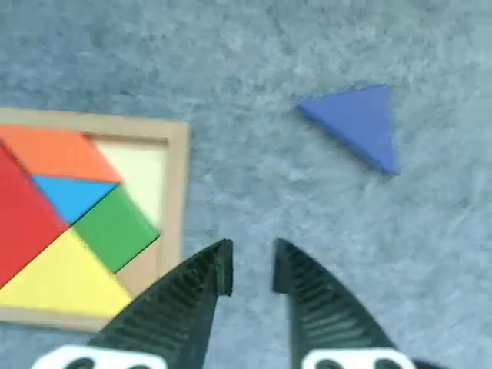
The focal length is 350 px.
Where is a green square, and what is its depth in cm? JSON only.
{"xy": [115, 228], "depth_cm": 19.4}
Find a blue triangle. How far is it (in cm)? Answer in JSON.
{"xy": [72, 196], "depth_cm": 19.2}
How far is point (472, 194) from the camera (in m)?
0.192
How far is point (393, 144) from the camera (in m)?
0.185
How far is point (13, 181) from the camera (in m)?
0.191
